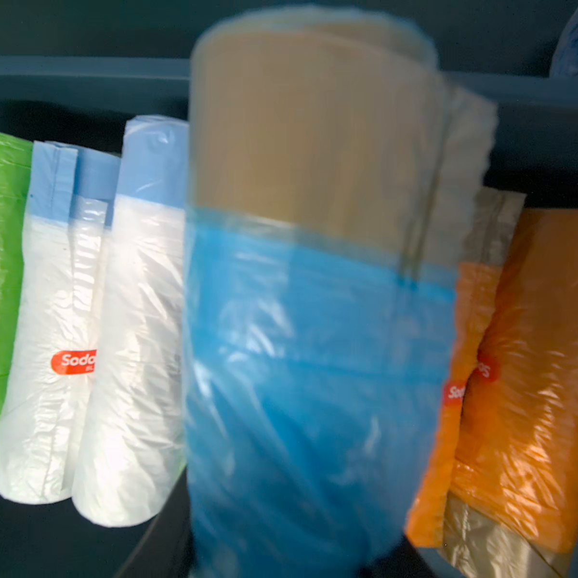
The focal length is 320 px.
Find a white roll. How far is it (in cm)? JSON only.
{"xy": [131, 458], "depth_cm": 12.7}
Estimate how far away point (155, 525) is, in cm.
6.4
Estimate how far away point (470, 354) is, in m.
0.131
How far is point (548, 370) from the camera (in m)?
0.124
